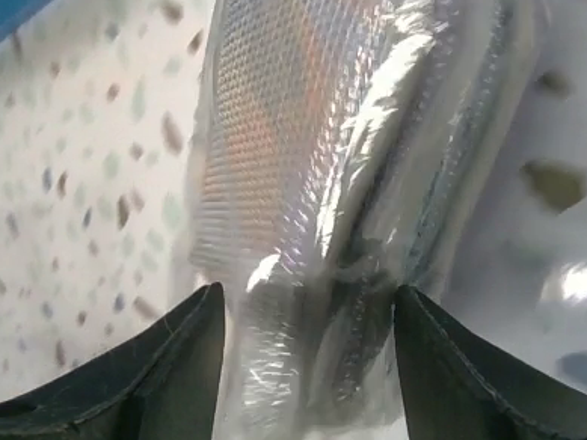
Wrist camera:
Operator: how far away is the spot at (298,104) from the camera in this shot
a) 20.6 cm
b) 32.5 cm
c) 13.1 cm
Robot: c)
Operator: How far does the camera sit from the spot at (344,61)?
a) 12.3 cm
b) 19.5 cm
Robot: a)
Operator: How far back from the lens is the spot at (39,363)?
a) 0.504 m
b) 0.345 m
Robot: a)
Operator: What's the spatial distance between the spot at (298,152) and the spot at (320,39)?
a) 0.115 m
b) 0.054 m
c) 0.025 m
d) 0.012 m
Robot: c)
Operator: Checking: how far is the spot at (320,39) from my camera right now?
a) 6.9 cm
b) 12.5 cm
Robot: b)
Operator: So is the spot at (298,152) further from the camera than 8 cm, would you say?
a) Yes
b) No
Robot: a)
